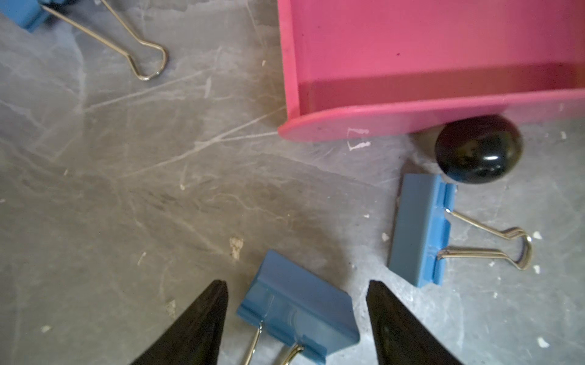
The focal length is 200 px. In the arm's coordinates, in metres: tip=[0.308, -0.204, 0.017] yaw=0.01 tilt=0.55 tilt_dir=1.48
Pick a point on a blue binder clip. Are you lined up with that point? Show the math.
Blue binder clip: pixel (293, 306)
Going straight down, the gripper lands at: (293, 292)
Offset right in the image ≈ 0.000 m
Offset up in the image ≈ -0.004 m
Image right, in the arm's axes = (cos(yaw), sin(yaw)) = (cos(0.01), sin(0.01)) = (1.000, 0.010)
Image up, in the arm's axes = (-sin(yaw), cos(yaw)) = (-0.010, 1.000)
Move = offset right · image right + offset up · image up = 0.000 · (1.000, 0.010) + (-0.004) · (-0.010, 1.000) = (0.000, -0.004) m
Target = tip + move = (0.308, -0.204) + (0.000, -0.004) = (0.308, -0.208) m
Distance to move = √(0.000² + (-0.004)²) = 0.004 m
Lined up (within 0.02 m)? 0.004 < 0.02, so yes
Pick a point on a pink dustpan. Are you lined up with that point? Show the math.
Pink dustpan: pixel (393, 67)
Going straight down, the gripper lands at: (293, 292)
Offset right in the image ≈ 0.055 m
Offset up in the image ≈ 0.107 m
Image right, in the arm's axes = (cos(yaw), sin(yaw)) = (cos(0.01), sin(0.01)) = (1.000, 0.010)
Image up, in the arm's axes = (-sin(yaw), cos(yaw)) = (-0.010, 1.000)
Move = offset right · image right + offset up · image up = 0.055 · (1.000, 0.010) + 0.107 · (-0.010, 1.000) = (0.054, 0.108) m
Target = tip + move = (0.308, -0.204) + (0.054, 0.108) = (0.362, -0.096) m
Distance to move = √(0.054² + 0.108²) = 0.121 m
Lined up (within 0.02 m)? 0.121 ≥ 0.02, so no
